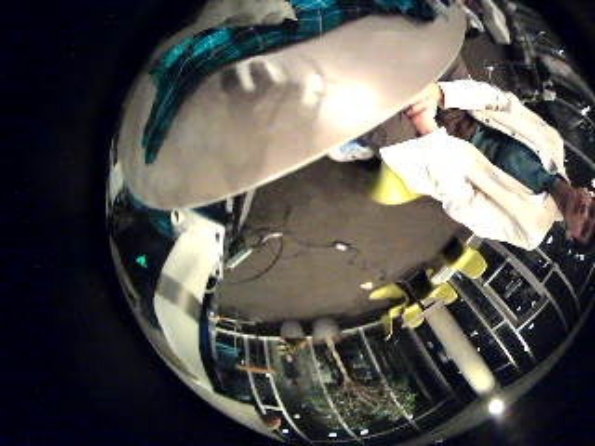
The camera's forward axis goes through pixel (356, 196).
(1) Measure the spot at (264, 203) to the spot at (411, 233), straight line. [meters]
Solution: 1.53
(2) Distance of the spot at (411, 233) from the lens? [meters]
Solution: 1.58
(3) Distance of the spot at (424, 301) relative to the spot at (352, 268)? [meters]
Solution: 2.20
